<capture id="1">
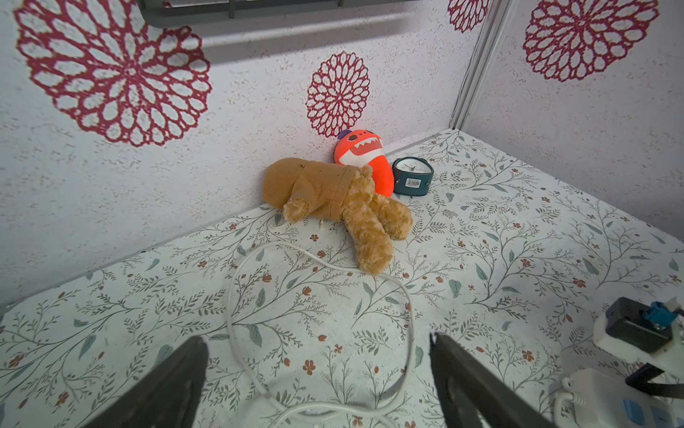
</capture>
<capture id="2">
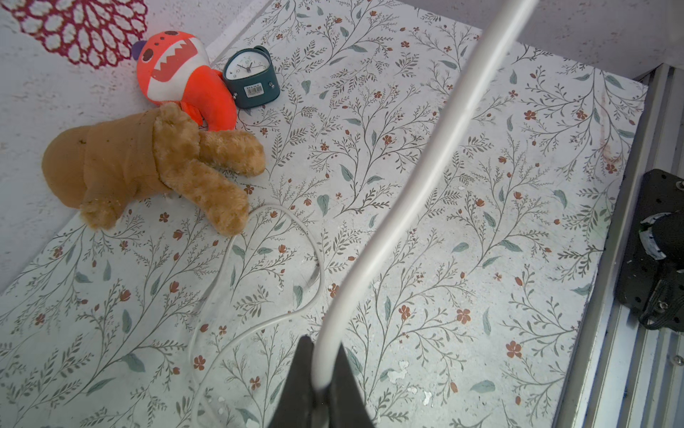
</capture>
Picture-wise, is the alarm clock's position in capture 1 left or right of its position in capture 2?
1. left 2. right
2
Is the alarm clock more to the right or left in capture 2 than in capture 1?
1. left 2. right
1
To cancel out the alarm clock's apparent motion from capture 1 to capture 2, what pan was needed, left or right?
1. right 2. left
2
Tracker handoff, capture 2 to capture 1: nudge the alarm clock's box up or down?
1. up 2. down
2
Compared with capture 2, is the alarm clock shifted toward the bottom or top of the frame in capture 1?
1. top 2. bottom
2
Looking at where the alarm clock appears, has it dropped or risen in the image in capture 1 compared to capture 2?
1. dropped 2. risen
1
